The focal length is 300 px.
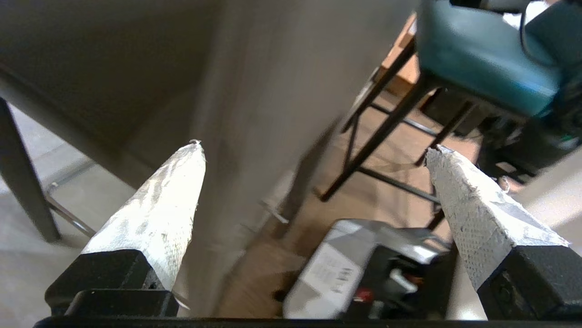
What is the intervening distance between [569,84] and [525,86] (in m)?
0.099

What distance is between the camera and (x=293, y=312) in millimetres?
604

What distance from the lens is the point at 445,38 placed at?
638 mm

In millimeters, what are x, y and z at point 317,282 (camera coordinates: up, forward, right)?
(-242, 623, 56)

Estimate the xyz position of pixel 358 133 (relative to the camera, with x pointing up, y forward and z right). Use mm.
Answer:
(165, 1403, 322)

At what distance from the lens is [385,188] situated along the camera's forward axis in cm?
121.4

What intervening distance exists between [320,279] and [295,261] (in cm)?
25.7

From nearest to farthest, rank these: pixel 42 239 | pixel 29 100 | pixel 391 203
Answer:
pixel 29 100 → pixel 42 239 → pixel 391 203

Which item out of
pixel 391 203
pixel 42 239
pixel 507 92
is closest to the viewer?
pixel 507 92

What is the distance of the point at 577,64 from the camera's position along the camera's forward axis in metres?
0.640

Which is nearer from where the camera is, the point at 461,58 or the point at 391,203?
the point at 461,58

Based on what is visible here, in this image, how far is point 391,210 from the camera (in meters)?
1.143

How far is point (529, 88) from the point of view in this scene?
1.984ft

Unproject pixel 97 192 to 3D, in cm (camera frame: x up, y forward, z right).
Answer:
(-6.8, 82.7, -54.7)

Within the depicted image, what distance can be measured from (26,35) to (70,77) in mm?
76

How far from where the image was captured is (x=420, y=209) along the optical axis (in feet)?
3.920

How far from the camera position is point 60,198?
2.576 ft

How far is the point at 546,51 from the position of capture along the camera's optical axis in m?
0.706

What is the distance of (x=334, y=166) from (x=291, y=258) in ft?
1.530

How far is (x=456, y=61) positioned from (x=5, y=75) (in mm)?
721

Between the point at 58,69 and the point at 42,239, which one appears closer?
the point at 58,69

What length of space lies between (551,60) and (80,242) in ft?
4.018

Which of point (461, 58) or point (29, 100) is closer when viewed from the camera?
point (29, 100)
